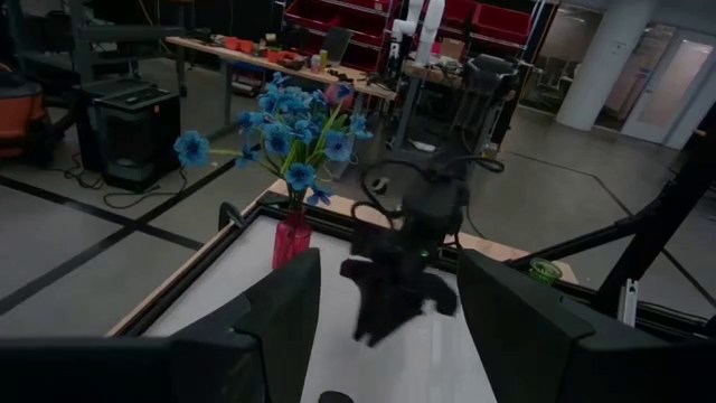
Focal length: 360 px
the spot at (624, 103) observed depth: 5.36m.
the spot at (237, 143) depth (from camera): 3.27m.
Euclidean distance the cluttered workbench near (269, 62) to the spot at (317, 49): 0.90m.
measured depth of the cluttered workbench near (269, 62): 2.80m.
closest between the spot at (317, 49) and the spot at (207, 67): The spot at (317, 49).
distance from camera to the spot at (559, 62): 5.29m.
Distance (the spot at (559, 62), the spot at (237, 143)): 4.78m.
